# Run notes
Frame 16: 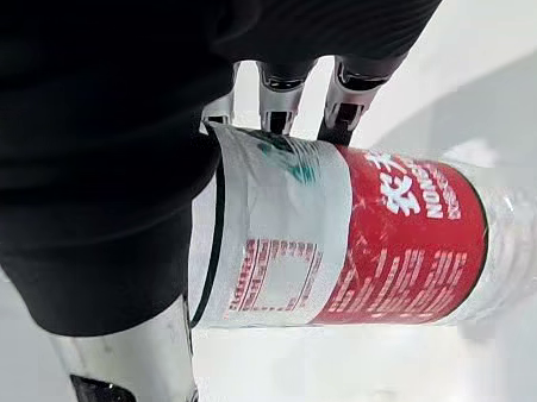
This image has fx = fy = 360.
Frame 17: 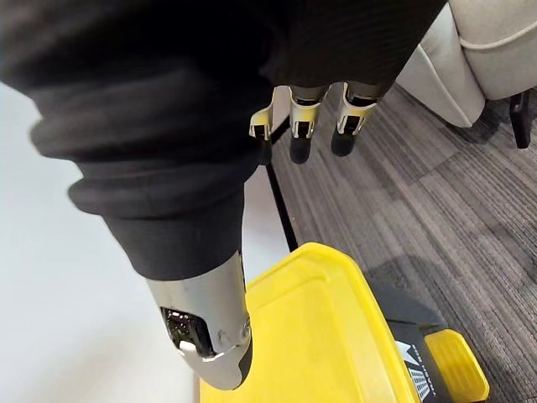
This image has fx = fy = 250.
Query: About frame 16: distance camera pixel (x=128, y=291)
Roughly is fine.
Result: around 60 millimeters
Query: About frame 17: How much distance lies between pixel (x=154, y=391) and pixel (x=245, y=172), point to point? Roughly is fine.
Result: around 511 millimeters
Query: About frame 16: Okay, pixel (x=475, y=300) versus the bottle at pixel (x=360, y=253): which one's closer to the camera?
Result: the bottle at pixel (x=360, y=253)
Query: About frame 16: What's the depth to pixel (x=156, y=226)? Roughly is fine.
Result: around 60 millimeters
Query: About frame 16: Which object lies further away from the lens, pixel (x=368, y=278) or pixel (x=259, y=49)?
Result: pixel (x=368, y=278)
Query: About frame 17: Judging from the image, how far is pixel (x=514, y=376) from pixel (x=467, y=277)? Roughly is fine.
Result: around 185 millimeters
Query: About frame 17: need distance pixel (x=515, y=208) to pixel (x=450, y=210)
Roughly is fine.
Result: around 113 millimeters
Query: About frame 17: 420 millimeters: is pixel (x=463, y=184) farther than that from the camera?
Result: yep
